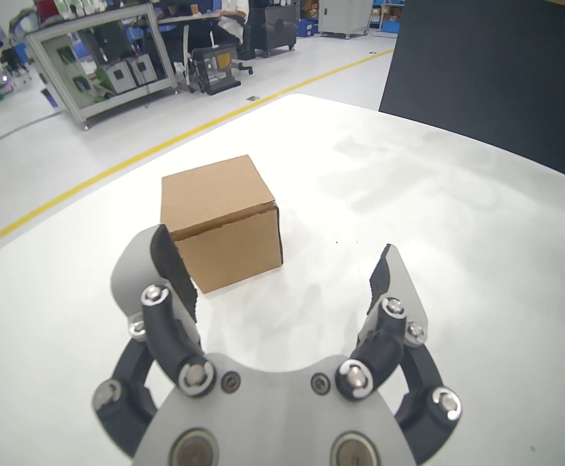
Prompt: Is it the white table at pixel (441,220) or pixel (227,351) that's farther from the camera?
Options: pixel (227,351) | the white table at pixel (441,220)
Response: the white table at pixel (441,220)

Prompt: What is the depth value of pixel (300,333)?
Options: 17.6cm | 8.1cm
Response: 17.6cm

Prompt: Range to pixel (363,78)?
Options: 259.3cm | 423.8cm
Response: 259.3cm

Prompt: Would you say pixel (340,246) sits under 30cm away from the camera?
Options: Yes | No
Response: Yes

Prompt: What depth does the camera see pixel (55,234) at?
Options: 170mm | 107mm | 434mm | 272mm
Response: 272mm

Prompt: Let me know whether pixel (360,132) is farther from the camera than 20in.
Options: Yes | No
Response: No

